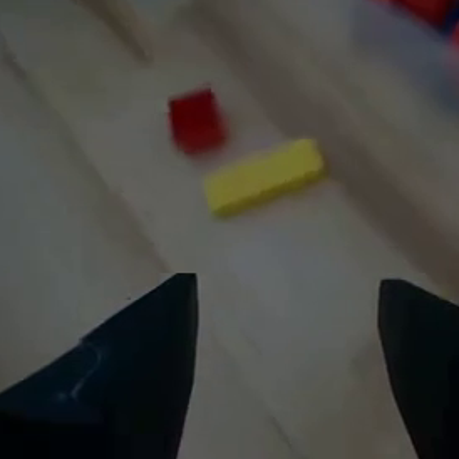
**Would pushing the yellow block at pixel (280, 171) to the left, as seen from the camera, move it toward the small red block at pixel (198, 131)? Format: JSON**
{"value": "yes"}

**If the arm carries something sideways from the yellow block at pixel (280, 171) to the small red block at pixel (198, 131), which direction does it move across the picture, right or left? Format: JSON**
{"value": "left"}

